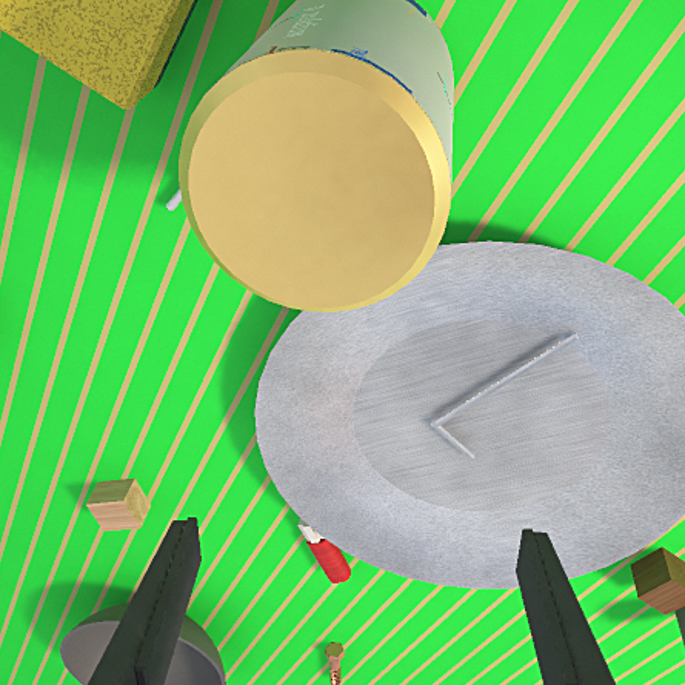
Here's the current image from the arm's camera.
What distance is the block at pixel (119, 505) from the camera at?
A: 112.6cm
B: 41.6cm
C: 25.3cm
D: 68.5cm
B
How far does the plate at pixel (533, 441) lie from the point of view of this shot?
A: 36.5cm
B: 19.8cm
A
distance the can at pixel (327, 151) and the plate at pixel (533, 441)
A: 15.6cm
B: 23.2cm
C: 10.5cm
B
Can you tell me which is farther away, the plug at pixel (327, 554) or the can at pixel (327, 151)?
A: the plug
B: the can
A
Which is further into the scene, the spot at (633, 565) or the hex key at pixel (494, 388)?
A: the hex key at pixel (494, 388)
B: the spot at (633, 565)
B
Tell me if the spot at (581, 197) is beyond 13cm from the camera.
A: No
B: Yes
B
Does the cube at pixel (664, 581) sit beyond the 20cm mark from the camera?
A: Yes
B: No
A
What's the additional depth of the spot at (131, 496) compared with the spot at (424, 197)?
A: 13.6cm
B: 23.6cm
B
